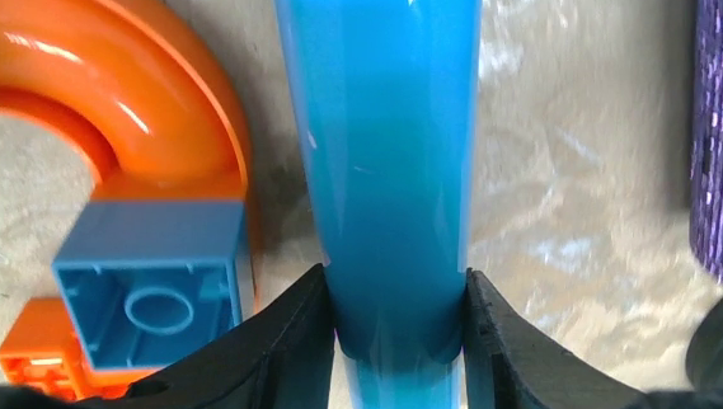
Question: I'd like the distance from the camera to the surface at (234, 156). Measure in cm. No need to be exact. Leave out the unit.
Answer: 13

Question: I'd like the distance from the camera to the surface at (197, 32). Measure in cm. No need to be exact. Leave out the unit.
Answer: 12

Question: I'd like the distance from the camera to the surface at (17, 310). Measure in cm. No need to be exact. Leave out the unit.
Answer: 16

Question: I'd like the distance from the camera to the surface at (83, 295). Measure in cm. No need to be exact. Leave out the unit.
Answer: 11

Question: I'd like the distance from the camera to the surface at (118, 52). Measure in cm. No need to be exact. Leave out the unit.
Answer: 11

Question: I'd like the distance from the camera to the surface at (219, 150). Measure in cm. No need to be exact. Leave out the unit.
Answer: 12

